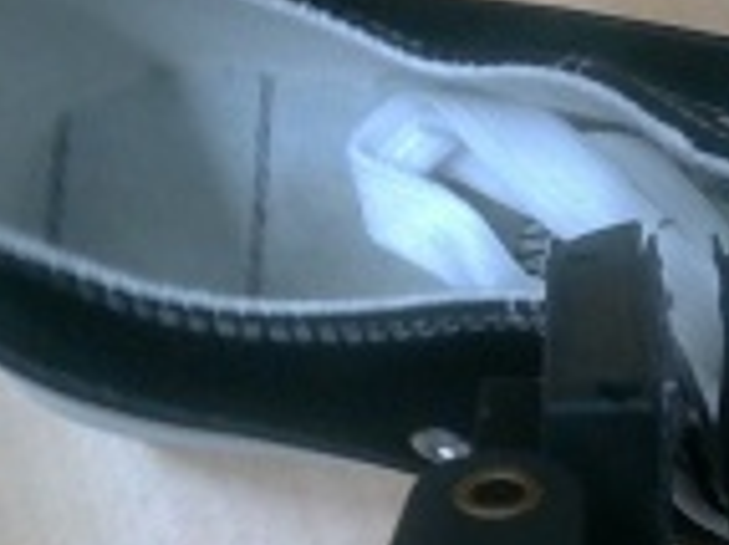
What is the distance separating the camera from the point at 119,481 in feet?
0.648

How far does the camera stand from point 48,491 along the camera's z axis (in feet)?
0.654

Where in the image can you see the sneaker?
(2, 145)

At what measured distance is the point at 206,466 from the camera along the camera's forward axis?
19.5 centimetres

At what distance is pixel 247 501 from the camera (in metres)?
0.192

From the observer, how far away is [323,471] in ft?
0.626

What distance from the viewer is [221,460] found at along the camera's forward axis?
195mm
